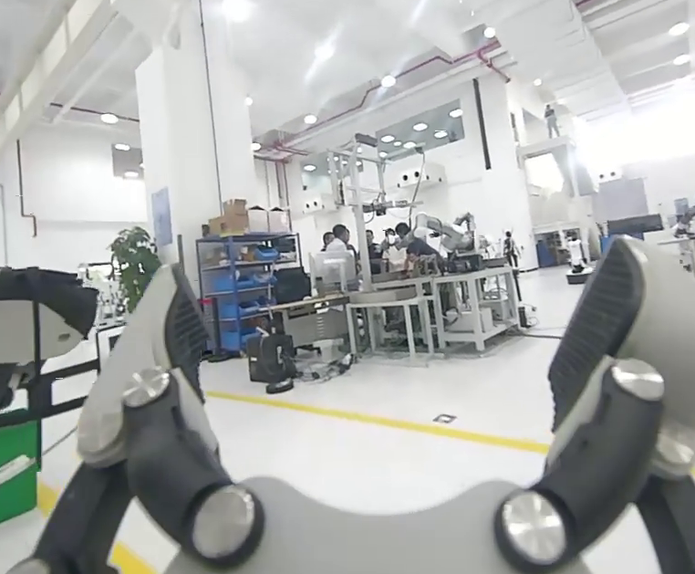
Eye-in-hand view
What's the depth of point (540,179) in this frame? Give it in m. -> 6.433m
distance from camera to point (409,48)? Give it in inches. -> 235.8in
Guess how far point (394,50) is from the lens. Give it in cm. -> 604.1cm
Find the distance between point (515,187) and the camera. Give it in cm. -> 637.5cm
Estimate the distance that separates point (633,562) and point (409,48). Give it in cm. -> 662.6cm
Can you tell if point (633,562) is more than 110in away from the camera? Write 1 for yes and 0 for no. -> 0
